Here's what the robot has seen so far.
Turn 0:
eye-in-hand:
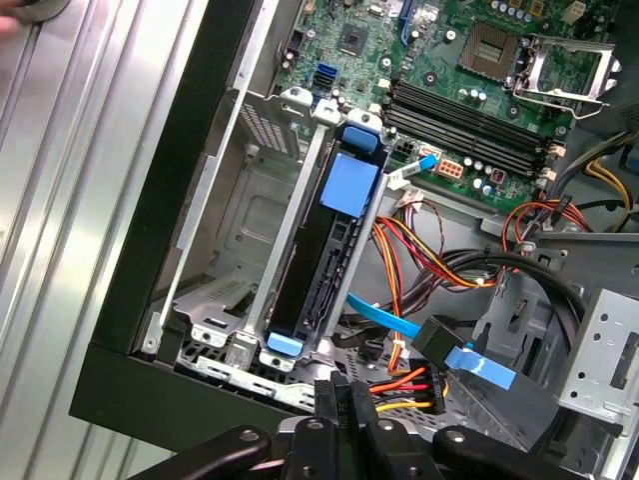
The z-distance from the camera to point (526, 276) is 29.2 centimeters.
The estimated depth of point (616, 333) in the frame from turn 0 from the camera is 19.0 centimeters.
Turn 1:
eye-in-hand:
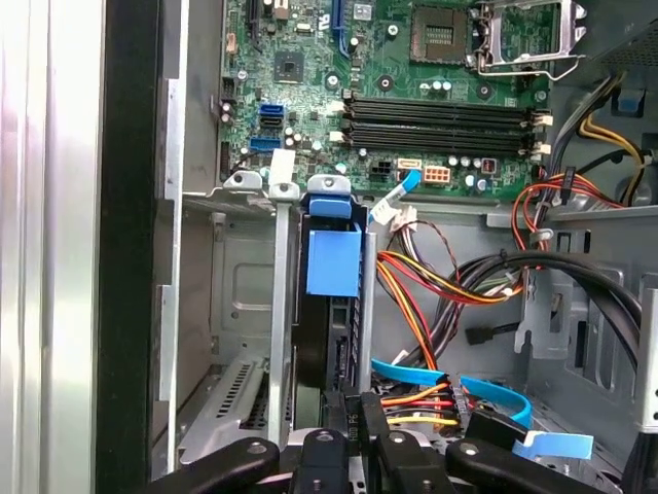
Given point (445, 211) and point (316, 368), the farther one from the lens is point (445, 211).
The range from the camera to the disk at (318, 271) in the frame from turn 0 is 19.5 centimeters.
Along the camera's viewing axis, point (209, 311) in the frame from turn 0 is 21.7 centimeters out.
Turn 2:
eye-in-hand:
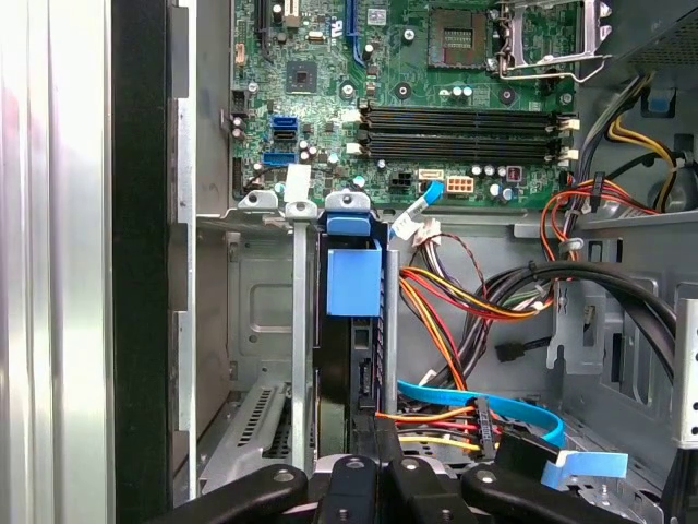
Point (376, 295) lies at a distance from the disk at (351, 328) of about 1.7 centimeters.
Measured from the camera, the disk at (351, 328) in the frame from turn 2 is 17.3 centimeters away.
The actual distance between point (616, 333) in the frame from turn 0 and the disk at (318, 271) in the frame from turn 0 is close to 14.8 centimeters.
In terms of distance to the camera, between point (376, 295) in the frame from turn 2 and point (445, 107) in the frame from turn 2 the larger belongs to point (445, 107) in the frame from turn 2.
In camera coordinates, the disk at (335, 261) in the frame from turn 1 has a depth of 16.5 centimeters.
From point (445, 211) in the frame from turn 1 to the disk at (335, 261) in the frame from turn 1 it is 18.0 centimeters.
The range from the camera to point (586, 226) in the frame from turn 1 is 25.8 centimeters.
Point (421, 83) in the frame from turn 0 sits 32.7 centimeters from the camera.
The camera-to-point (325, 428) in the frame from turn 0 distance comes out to 10.8 centimeters.
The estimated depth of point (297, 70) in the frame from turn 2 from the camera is 30.0 centimeters.
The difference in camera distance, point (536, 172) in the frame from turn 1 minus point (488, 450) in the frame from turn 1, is 19.8 centimeters.
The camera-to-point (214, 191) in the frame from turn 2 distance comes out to 27.4 centimeters.
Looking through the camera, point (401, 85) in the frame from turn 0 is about 32.1 centimeters away.
